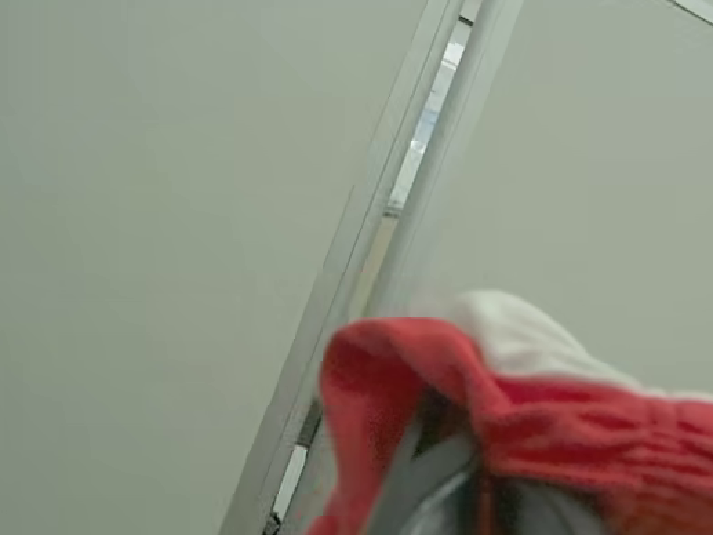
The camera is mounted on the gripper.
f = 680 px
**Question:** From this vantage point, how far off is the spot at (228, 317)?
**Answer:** Depth: 55.8 centimeters.

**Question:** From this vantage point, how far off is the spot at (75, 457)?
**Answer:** Depth: 52.8 centimeters.

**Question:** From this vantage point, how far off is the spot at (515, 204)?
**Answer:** Depth: 58.7 centimeters.

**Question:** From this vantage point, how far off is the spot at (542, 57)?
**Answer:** Depth: 60.1 centimeters.

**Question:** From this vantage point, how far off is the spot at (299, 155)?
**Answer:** Depth: 57.5 centimeters.

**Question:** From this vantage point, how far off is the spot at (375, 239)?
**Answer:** Depth: 57.2 centimeters.

